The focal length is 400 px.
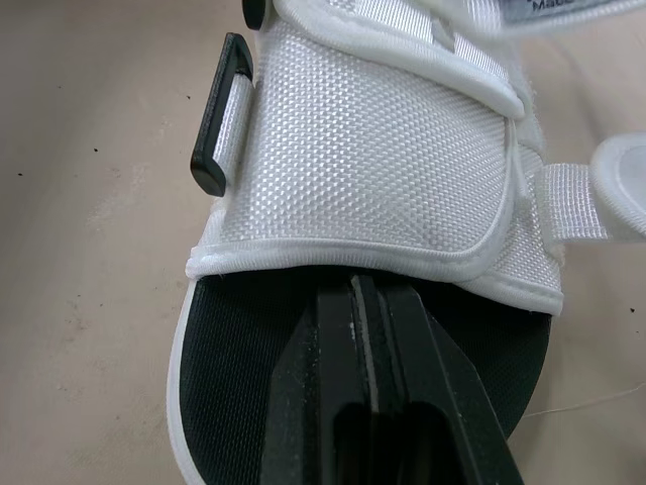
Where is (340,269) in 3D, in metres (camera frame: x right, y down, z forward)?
(0.004, 0.005, 0.088)

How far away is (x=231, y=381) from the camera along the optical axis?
8.9cm

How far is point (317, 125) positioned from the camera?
0.307ft

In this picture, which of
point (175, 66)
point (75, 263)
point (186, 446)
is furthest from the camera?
point (175, 66)

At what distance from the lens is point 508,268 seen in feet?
0.360

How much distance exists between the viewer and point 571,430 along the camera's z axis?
0.115m

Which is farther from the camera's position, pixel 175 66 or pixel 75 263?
pixel 175 66

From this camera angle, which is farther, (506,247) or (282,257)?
(506,247)

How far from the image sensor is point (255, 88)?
4.00 inches

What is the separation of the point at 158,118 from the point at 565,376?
0.155 m

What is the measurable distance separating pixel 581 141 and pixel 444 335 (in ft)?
0.540

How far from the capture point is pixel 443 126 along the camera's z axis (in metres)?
0.107

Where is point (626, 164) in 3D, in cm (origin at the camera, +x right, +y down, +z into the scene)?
(8.7, -2.3, 11.2)

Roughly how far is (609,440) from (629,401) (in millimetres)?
16

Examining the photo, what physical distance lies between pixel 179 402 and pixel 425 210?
0.071 m

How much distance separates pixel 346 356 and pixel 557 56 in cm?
23.3

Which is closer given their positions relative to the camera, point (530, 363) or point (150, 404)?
point (150, 404)

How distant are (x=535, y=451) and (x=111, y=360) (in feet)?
0.382

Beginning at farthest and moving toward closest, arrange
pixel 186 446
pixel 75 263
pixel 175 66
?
1. pixel 175 66
2. pixel 75 263
3. pixel 186 446

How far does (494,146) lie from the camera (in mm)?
117

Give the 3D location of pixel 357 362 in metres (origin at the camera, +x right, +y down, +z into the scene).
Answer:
(0.005, 0.018, 0.062)

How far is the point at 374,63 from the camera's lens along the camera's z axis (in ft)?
0.335

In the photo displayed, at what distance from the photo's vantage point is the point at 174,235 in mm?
113
